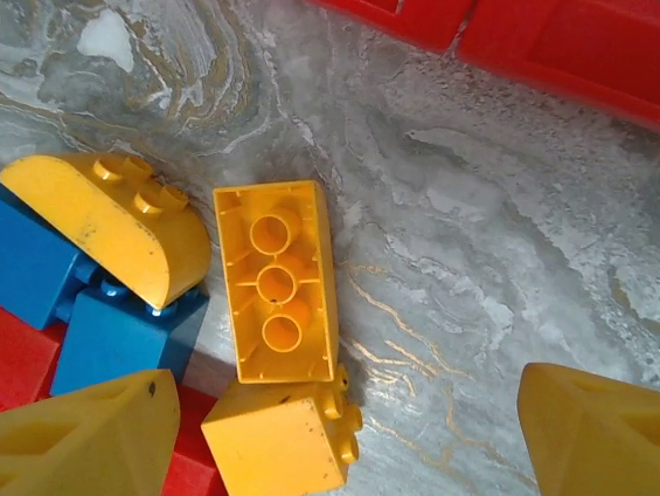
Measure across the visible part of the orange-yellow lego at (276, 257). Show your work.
Actual size ≈ 6.3 cm
Endpoints: (269, 183), (288, 381)
Apparent size = √((288 − 269)² + (381 − 183)²) = 199 px
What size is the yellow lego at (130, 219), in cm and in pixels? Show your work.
Actual size ≈ 5.8 cm
Endpoints: (53, 156), (201, 278)
Apparent size = √((201 − 53)² + (278 − 156)²) = 192 px
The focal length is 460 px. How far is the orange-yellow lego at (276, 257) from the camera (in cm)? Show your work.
Distance from the camera = focal length × actual size ÷ apparent size = 460 × 6.3 ÷ 199 = 14.6 cm
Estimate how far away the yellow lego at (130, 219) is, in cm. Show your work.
Distance from the camera = focal length × actual size ÷ apparent size = 460 × 5.8 ÷ 192 = 13.9 cm
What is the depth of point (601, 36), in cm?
10.1
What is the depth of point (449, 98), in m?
0.15
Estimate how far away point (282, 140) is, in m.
0.16
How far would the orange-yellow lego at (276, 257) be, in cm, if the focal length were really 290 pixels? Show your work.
Distance from the camera = focal length × actual size ÷ apparent size = 290 × 6.3 ÷ 199 = 9.2 cm
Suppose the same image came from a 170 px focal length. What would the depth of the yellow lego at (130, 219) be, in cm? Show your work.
Distance from the camera = focal length × actual size ÷ apparent size = 170 × 5.8 ÷ 192 = 5.1 cm
